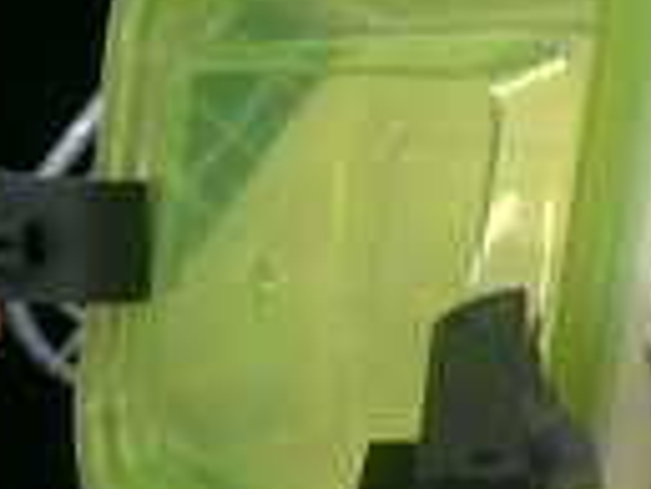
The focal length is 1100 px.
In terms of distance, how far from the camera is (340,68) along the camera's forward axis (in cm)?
19.3

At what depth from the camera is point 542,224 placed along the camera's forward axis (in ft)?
0.54

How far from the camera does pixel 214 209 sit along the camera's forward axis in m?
0.21

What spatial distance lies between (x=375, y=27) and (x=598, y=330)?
0.363ft

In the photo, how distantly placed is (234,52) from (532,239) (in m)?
0.07

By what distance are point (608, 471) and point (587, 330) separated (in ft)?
0.04

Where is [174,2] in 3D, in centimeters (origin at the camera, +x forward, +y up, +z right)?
(21.6, 4.5, -2.7)

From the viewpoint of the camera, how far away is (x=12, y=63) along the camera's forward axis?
112.1cm

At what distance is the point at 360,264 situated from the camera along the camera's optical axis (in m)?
0.19

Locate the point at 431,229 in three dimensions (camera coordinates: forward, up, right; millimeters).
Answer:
(181, 2, 18)

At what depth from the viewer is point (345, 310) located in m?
0.19

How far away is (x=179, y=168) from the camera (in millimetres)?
219

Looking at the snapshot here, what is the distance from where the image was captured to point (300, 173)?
0.20m

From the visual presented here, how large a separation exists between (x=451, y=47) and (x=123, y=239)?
85 mm

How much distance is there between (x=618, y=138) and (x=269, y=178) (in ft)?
0.40

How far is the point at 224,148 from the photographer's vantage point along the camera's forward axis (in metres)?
0.21

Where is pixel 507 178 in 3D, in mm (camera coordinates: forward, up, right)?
(170, 10, 29)
